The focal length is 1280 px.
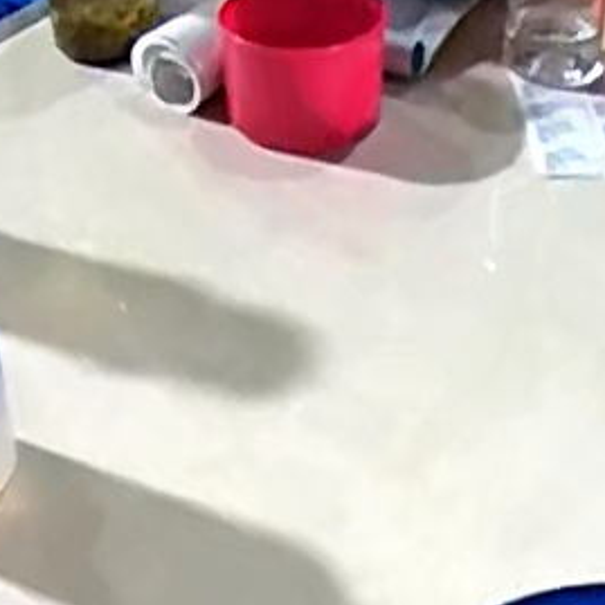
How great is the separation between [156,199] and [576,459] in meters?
0.301

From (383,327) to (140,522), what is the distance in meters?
0.187

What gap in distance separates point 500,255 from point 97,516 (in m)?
0.294

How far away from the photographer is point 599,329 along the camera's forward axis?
68.8 centimetres

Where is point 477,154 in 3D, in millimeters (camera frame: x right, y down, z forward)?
(111, -94, 814)

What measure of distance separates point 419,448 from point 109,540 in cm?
15.4

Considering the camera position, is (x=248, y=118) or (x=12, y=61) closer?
(x=248, y=118)

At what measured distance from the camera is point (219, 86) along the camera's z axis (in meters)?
0.829

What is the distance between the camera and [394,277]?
719mm

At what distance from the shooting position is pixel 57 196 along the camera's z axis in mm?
760

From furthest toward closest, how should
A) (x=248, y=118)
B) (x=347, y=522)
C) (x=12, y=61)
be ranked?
(x=12, y=61), (x=248, y=118), (x=347, y=522)

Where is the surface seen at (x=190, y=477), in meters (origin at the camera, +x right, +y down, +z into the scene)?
(-0.052, 0.082, 0.597)

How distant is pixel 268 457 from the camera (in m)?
0.612

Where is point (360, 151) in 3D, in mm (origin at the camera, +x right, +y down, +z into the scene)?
(37, -95, 802)

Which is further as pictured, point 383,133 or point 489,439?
point 383,133

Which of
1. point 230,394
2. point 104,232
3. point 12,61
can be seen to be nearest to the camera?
point 230,394

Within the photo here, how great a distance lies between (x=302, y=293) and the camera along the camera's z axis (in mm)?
701

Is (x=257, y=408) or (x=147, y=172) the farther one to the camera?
(x=147, y=172)

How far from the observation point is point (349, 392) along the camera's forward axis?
0.643 metres

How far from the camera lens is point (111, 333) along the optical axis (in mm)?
668

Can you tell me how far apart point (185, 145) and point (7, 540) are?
33.1cm

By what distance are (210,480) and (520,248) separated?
0.245m

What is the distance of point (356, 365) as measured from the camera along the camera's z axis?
2.161 feet
